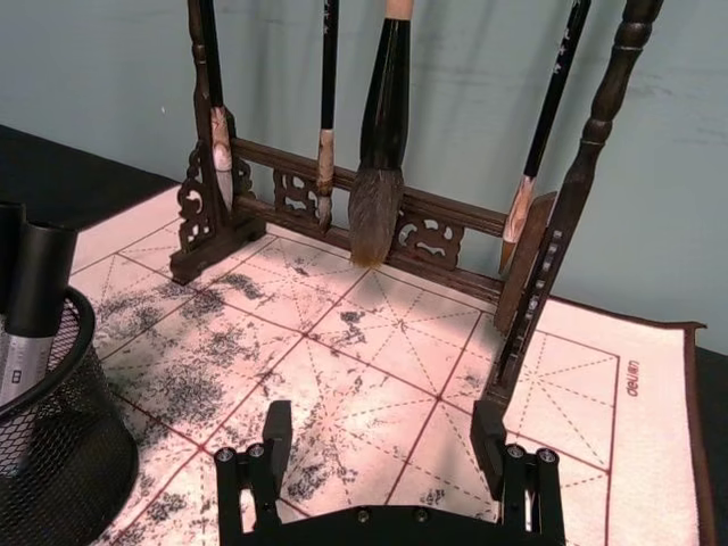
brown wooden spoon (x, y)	Brown wooden spoon not found
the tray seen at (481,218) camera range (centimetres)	Not in view
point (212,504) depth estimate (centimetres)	21.2
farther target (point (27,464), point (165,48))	point (165,48)
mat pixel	(381,445)
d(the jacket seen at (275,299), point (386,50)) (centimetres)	Can't see any jacket
